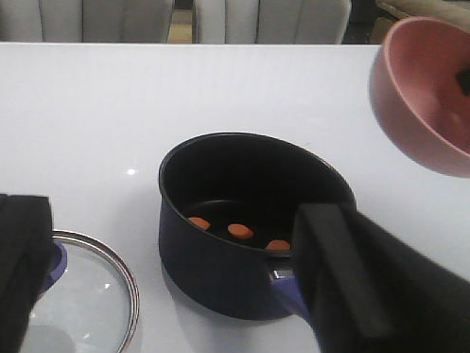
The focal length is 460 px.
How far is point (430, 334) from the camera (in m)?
0.07
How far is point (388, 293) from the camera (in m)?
0.08
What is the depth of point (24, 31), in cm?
120.1
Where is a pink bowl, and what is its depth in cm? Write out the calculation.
Pixel: (430, 98)
Edge pixels: (423, 17), (423, 165)
Size in the image = 165 − 17 = 148 px
Physical size ≈ 11.6 cm
Depth = focal length × physical size / size in the image = 460 × 11.6 / 148 = 36.1 cm
